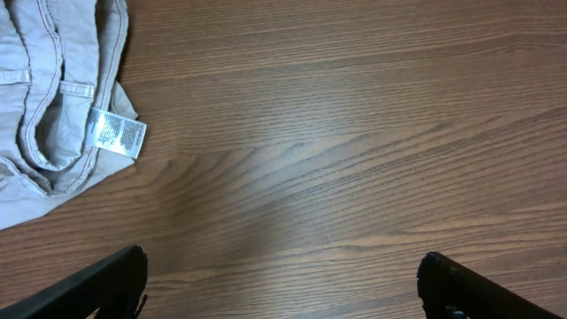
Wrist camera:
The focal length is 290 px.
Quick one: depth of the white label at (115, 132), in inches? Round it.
Approximately 11 in
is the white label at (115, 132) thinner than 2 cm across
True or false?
False
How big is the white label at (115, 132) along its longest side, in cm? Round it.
Approximately 6 cm
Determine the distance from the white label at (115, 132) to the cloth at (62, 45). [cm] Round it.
Approximately 9 cm
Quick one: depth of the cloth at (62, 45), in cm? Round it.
Approximately 27 cm
